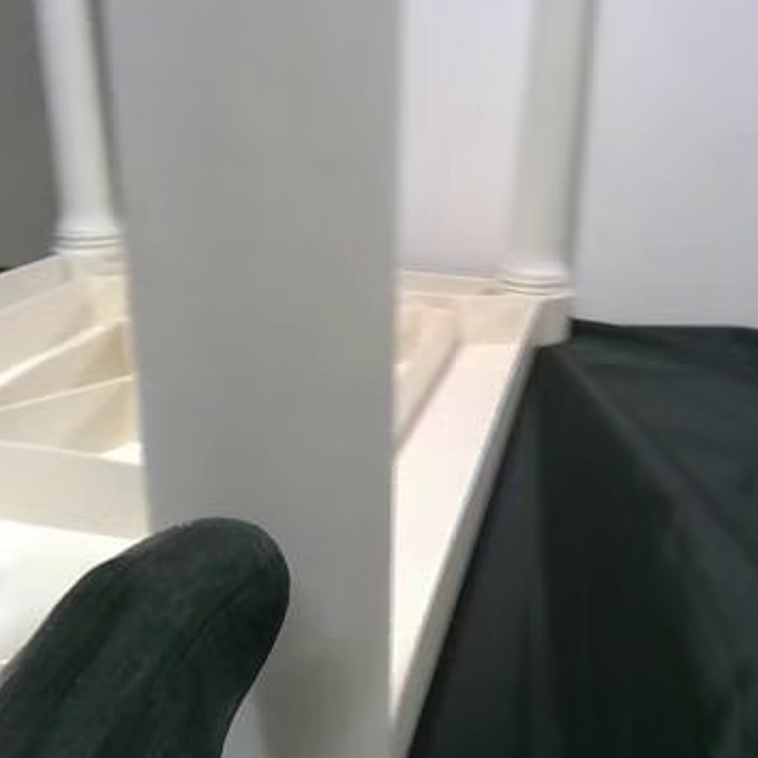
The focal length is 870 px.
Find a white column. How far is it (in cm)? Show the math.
Pixel: (538, 262)
Endpoints: (521, 119), (583, 126)
Size in the image = sqrt((583 - 521)^2 + (126 - 119)^2) = 62 px
Actual size ≈ 3.7 cm
Distance from the camera = focal length * actual size / size in the image = 870 * 3.7 / 62 = 51.9 cm
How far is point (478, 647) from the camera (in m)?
0.299
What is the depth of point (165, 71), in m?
0.097
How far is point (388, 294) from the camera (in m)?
0.114
